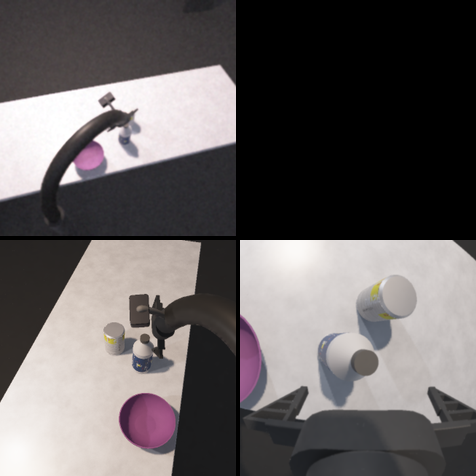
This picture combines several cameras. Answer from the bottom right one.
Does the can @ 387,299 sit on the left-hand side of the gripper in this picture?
no
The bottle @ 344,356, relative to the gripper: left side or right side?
left
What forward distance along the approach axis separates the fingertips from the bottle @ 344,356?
3.3 in
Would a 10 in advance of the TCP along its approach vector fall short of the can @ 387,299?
no
